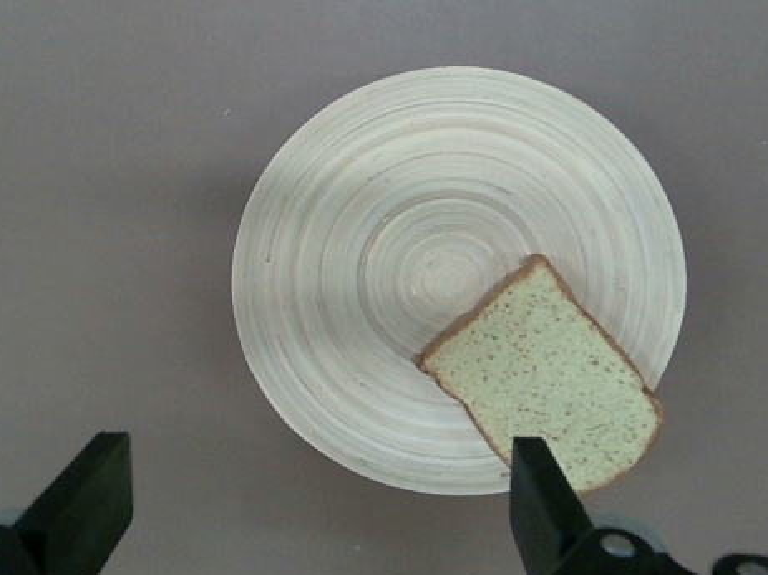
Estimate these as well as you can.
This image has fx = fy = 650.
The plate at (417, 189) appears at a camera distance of 17.3 inches.
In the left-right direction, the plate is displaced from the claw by 1.8 inches right.
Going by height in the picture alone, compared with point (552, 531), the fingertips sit higher.
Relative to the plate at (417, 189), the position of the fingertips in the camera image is lower.
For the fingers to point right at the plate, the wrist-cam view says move up.
